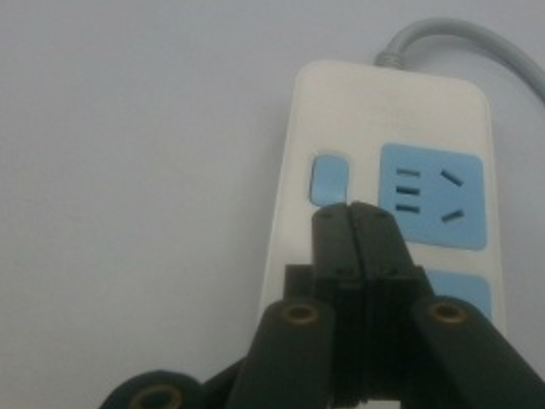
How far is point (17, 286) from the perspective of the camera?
0.520 ft

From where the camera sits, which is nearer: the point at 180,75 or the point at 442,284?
the point at 442,284

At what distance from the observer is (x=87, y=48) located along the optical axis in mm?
202

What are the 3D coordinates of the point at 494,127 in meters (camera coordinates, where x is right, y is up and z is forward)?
(0.097, 0.034, 0.189)

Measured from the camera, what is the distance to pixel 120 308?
15.6 centimetres

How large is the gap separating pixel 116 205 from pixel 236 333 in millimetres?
66

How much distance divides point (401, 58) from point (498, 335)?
14.2 cm

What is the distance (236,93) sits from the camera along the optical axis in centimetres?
19.4

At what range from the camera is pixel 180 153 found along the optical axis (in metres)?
0.181

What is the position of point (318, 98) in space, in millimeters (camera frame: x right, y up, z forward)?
(17, 38, 158)

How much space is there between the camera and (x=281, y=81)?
197 mm

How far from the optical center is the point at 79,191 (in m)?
0.174

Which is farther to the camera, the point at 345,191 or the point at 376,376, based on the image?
the point at 345,191

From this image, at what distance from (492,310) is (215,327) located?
0.088 meters

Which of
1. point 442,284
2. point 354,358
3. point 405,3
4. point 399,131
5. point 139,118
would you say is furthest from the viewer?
point 405,3

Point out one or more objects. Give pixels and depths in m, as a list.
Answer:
- power strip [389,131]: 0.152 m

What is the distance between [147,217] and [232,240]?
32mm

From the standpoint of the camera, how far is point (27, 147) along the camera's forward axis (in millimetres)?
181
